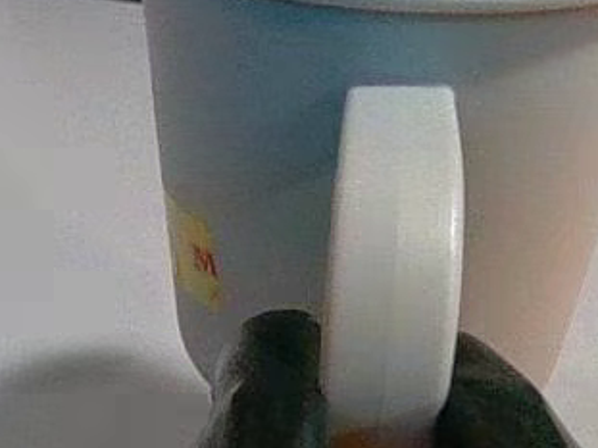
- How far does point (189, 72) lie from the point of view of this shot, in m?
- 0.118 metres
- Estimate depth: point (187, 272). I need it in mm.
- 145 millimetres
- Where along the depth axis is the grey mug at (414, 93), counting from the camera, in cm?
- 9.5 centimetres
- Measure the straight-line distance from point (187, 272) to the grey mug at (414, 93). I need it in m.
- 0.065 metres
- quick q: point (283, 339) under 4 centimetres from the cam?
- nope
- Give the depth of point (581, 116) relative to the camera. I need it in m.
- 0.113 metres
